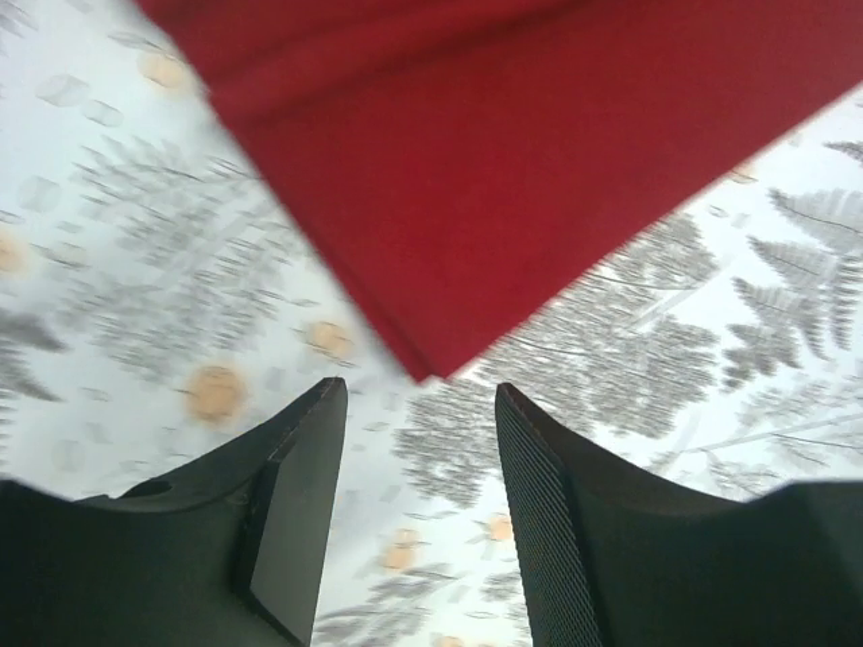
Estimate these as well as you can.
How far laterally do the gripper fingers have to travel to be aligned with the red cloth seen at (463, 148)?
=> Measured sideways from the fingers, the position of the red cloth is 1.5cm to the right.
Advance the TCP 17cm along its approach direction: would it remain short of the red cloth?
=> No.
